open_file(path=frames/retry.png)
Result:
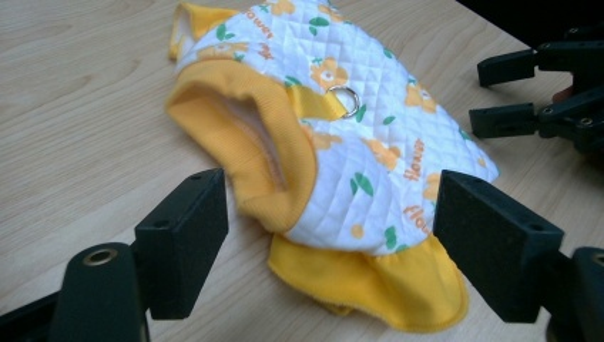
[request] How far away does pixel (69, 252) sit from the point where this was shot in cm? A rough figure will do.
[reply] 15cm
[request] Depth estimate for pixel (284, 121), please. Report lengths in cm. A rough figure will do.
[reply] 16cm
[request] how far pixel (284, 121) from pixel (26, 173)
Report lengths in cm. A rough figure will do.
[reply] 14cm
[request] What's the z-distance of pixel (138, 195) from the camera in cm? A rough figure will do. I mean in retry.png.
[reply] 17cm
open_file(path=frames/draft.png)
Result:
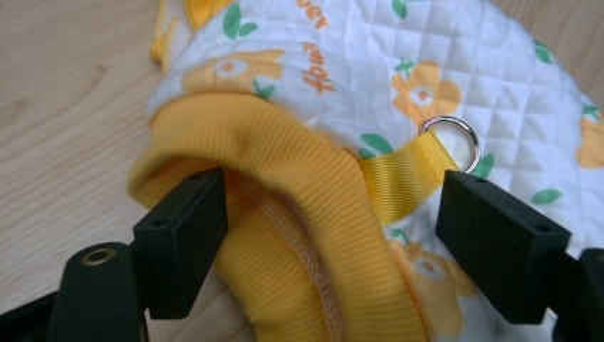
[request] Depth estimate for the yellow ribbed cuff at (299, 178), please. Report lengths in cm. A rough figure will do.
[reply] 8cm
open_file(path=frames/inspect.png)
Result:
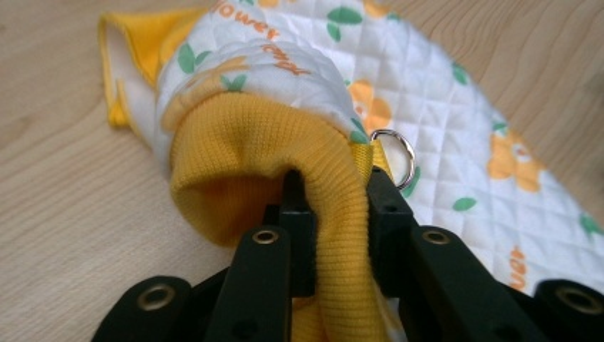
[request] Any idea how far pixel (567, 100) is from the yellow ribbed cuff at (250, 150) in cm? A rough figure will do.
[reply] 20cm
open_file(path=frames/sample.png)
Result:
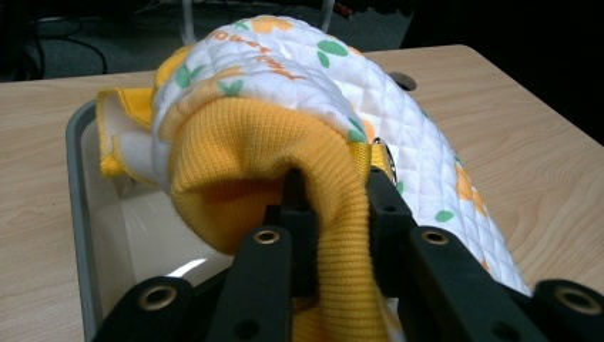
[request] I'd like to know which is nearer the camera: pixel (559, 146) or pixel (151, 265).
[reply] pixel (151, 265)
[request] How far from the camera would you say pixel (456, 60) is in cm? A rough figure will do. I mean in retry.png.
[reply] 29cm
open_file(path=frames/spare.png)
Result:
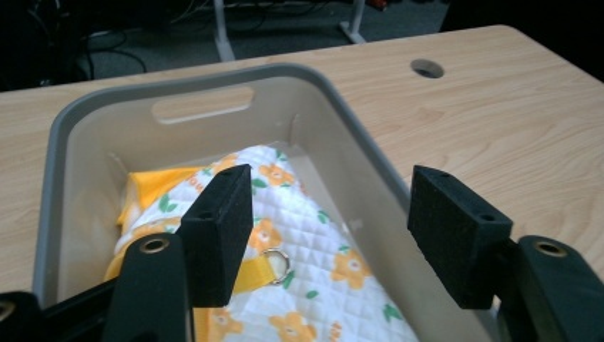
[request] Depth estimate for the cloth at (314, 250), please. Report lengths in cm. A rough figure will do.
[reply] 22cm
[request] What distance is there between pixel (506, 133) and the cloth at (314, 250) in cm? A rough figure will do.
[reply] 30cm
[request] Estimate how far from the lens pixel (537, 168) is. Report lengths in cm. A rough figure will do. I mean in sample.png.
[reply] 41cm
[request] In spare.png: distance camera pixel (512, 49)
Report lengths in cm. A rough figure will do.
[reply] 50cm
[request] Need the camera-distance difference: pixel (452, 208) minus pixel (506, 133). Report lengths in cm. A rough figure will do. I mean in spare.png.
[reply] -29cm
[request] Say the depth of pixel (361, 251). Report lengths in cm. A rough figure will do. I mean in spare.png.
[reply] 25cm
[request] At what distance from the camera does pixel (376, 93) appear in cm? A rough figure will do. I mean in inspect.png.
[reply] 13cm
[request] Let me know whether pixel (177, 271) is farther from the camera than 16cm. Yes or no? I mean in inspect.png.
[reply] no
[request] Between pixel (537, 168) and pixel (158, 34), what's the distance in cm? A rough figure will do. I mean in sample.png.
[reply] 167cm
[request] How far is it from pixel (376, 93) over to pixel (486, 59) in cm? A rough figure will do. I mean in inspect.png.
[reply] 10cm
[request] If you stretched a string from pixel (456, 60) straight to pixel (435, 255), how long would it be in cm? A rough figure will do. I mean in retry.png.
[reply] 22cm
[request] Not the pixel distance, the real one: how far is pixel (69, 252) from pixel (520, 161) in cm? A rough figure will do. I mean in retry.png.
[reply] 30cm
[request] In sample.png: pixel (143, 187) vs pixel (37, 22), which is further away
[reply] pixel (37, 22)
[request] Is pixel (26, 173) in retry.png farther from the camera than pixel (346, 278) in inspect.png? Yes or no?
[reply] yes
